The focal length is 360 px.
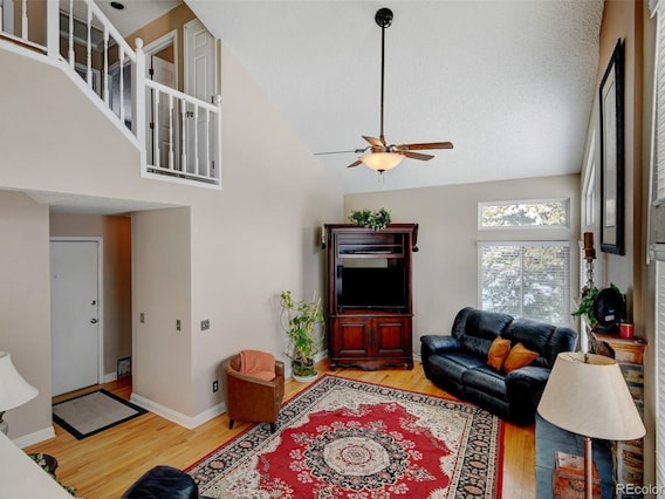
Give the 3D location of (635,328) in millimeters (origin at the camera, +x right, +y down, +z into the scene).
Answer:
(1713, 449, 2137)

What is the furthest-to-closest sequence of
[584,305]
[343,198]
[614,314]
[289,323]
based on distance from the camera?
[343,198] > [289,323] > [584,305] > [614,314]

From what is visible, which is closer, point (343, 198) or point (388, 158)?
point (388, 158)

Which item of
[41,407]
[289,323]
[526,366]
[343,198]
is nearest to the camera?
[41,407]

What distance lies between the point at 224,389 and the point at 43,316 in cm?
199

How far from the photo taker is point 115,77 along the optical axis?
5153 millimetres

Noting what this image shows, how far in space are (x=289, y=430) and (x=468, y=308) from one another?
3214mm

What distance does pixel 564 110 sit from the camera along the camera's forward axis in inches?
162

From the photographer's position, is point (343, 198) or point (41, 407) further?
point (343, 198)

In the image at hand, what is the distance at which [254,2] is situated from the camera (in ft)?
11.9

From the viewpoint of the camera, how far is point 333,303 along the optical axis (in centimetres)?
567

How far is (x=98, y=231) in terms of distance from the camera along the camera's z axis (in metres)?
5.00

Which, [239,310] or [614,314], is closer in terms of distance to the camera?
[614,314]

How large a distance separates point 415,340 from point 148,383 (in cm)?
407

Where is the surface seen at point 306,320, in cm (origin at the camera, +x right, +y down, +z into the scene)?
(-39, 103, 524)

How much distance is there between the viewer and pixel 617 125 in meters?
2.34

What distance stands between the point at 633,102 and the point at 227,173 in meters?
3.60

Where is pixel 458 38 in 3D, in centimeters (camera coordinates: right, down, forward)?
(121, -205, 357)

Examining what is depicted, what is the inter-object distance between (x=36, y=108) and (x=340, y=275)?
4.15 metres

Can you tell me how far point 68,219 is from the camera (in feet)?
15.3

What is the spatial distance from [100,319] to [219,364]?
7.20 ft

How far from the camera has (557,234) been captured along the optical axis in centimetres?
519

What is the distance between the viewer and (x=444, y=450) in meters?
3.51
